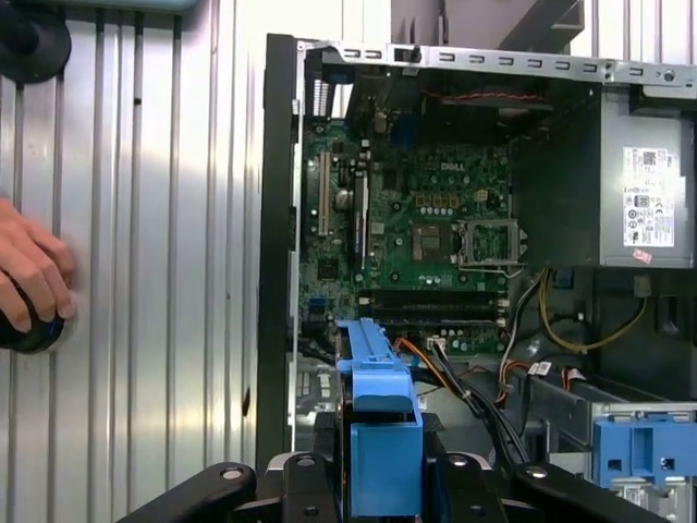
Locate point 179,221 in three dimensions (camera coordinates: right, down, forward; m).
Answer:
(-0.180, -0.048, 0.466)

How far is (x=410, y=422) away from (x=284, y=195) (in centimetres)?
20.1

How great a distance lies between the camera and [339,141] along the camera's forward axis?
46.0cm

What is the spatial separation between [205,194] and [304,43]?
22.0 centimetres

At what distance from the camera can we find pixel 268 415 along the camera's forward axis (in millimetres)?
294

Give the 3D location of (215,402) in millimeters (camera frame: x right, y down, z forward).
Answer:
(-142, 147, 466)

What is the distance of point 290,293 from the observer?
30.2 cm

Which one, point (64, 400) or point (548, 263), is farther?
point (64, 400)

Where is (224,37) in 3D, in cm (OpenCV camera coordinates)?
(-13.3, -25.2, 47.2)

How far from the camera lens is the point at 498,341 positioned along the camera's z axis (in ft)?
1.550

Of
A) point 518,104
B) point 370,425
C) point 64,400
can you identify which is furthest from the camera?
point 64,400

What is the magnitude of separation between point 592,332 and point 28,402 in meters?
0.617

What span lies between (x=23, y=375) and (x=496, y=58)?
53.9 cm

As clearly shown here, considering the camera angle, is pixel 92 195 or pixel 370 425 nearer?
pixel 370 425

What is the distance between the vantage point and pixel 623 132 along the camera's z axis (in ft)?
1.103

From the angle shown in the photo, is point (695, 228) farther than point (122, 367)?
No

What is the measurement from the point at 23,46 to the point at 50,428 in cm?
39.7

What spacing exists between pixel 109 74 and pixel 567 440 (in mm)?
574

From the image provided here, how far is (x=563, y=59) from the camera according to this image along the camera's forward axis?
12.47 inches

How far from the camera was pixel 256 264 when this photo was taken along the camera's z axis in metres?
0.472

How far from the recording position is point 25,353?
42.8 centimetres

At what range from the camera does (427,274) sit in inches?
18.38

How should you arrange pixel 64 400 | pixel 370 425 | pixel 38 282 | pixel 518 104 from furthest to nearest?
pixel 64 400, pixel 38 282, pixel 518 104, pixel 370 425
